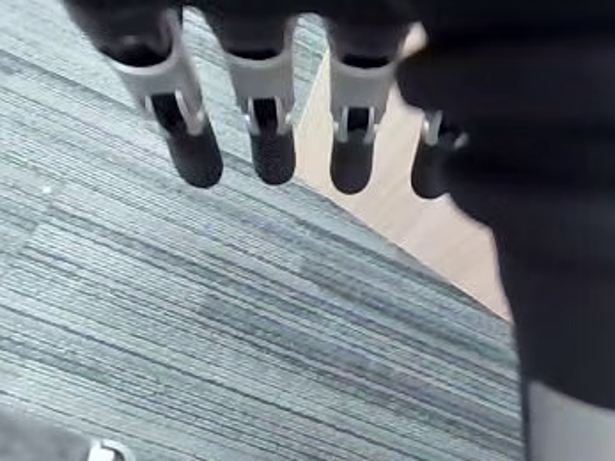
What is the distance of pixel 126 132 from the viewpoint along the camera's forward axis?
22.02 inches

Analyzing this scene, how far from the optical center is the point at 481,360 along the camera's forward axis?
533 mm

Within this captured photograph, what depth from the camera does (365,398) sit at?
1.591 ft

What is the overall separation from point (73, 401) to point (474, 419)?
14.22 inches

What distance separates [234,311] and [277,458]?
0.452 feet

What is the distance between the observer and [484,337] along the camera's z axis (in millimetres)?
547

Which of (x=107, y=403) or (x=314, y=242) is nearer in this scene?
(x=107, y=403)

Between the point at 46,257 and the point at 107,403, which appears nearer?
the point at 107,403

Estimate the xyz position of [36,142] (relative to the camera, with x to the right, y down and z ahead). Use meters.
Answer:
(-0.249, -0.078, 0.531)

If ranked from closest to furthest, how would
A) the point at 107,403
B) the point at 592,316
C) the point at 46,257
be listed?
the point at 592,316 → the point at 107,403 → the point at 46,257

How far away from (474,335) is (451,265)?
0.107 metres

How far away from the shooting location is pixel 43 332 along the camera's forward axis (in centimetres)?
45.0

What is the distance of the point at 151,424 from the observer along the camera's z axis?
0.433 m

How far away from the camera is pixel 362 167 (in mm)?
161

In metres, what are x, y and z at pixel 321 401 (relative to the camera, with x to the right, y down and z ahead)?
(0.013, 0.156, 0.473)

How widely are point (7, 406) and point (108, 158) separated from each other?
24.1 cm

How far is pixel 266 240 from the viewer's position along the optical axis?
21.20 inches

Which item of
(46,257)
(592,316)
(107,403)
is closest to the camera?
(592,316)

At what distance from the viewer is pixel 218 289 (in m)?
0.502

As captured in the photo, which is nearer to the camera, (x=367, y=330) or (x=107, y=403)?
(x=107, y=403)

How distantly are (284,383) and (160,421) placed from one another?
0.356 feet

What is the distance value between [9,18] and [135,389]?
40.0 cm

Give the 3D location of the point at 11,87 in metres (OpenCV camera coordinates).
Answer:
(-0.278, -0.132, 0.552)
